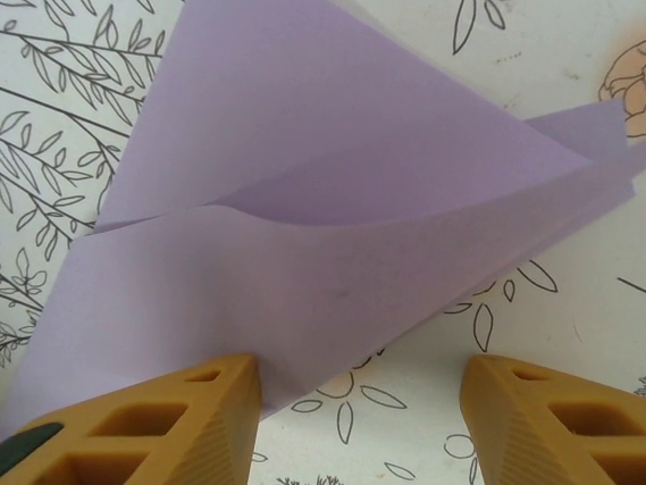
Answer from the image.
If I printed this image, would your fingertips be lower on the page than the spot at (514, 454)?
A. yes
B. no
B
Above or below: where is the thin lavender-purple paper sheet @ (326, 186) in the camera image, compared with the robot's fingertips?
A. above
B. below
A
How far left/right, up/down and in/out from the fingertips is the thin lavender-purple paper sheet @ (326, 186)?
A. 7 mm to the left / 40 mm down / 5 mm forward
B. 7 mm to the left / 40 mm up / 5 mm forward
B
